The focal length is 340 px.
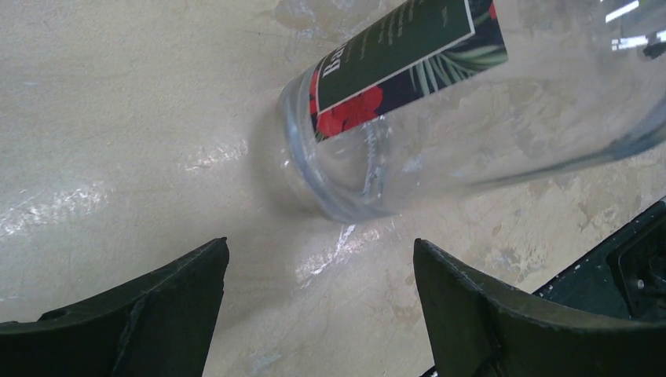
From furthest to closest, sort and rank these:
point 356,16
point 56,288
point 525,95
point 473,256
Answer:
point 525,95 > point 473,256 > point 356,16 > point 56,288

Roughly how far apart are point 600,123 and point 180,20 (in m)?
0.402

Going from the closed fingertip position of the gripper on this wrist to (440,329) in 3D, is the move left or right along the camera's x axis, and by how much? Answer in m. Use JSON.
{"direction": "right", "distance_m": 0.042}

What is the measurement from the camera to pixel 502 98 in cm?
29.4

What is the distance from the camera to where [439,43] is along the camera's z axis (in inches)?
4.42

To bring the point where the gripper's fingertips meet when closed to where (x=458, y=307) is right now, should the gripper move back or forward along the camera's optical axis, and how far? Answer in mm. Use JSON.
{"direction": "back", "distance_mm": 52}

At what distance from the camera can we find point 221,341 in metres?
0.190

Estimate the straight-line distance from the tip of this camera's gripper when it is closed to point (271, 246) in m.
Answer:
0.066

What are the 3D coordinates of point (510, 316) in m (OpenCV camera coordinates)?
(0.036, 0.026, 0.070)

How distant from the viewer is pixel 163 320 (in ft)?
0.300

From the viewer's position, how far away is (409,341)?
0.240 metres

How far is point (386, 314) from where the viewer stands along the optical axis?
23.4 cm

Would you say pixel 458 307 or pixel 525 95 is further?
pixel 525 95

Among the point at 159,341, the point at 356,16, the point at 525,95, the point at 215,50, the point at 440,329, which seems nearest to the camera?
the point at 159,341

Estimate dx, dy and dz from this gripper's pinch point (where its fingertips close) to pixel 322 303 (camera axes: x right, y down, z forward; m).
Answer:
(-0.002, 0.047, 0.068)

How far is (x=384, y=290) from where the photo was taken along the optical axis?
0.235 metres

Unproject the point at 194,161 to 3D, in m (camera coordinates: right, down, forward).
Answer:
(-0.081, -0.017, 0.190)

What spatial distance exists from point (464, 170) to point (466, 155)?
0.042 ft

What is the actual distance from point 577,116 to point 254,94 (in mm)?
321

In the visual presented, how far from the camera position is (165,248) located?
18.2 cm

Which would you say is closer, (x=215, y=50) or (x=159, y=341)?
(x=159, y=341)

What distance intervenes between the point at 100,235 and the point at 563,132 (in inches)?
15.09

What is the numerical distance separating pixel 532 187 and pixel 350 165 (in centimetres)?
18.3

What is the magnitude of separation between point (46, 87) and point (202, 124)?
0.073 metres

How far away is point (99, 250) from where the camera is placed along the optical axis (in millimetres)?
169

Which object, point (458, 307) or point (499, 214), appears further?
point (499, 214)

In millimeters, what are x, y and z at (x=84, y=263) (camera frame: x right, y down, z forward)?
(-127, 36, 166)
